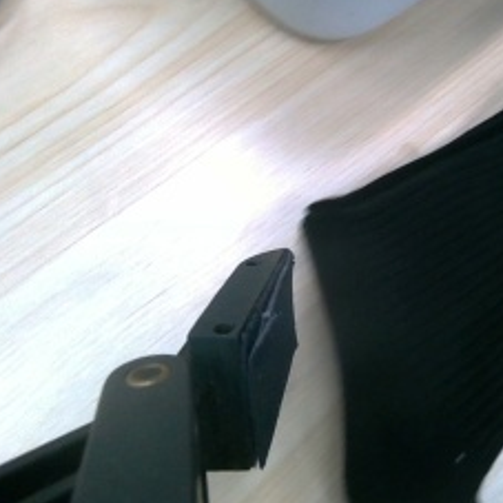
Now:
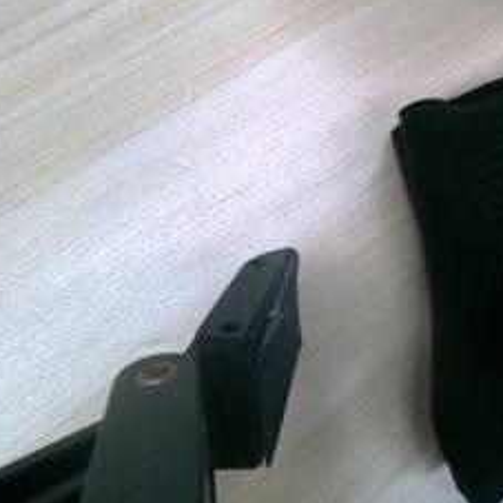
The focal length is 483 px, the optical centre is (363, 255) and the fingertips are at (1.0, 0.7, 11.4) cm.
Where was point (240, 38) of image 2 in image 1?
[160, 152]
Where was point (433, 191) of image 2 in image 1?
[340, 278]
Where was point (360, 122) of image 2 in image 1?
[274, 217]
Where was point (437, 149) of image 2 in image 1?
[343, 239]
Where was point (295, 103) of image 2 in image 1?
[213, 205]
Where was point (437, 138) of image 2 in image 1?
[347, 227]
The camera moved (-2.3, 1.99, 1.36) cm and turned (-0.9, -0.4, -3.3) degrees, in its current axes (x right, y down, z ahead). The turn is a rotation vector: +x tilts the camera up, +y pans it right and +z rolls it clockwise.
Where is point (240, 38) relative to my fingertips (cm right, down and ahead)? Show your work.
Same point in image 1: (160, 152)
Lens distortion: small
Without the rotation = (160, 152) rotated by (0.9, 0.4, 3.3) degrees = (170, 133)
Disparity in y = 133 - 38 = 95 px
Pixels from centre = 133 - 255 = -122 px
Depth = (focal length · move down - pixels from centre · move ahead) / disparity = (483 · 1.99 - (-122) · 1.36) / 95 = (961.17 - (-165.92)) / 95 = 1127.09 / 95 = 11.9 cm
Right of the camera = (x - centre x) · depth / focal length = (240 - 363) · 11.9 / 483 = -3.0 cm
Down from the camera = (y - centre y) · depth / focal length = (38 - 255) · 11.9 / 483 = -5.3 cm
Offset = (right, down, depth) - fingertips = (-3.0, -5.3, 11.9) - (1.0, 0.7, 11.4) = (-4.0, -6.0, 0.5) cm
If I closed now, would that point be between the fingertips? no
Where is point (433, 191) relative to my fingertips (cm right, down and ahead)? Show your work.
Same point in image 1: (340, 278)
Lens distortion: small
Without the rotation = (340, 278) rotated by (0.9, 0.4, 3.3) degrees = (342, 269)
Disparity in x = 342 - 433 = -91 px
Pixels from centre = 342 - 363 = -21 px
Depth = (focal length · move right - pixels from centre · move ahead) / disparity = (483 · (-2.3) - (-21) · 1.36) / (-91) = (-1110.9 - (-28.56)) / (-91) = -1082.34 / (-91) = 11.9 cm
Right of the camera = (x - centre x) · depth / focal length = (433 - 363) · 11.9 / 483 = 1.7 cm
Down from the camera = (y - centre y) · depth / focal length = (191 - 255) · 11.9 / 483 = -1.6 cm
Offset = (right, down, depth) - fingertips = (1.7, -1.6, 11.9) - (1.0, 0.7, 11.4) = (0.7, -2.3, 0.5) cm
If I closed now, would that point be between the fingertips? no
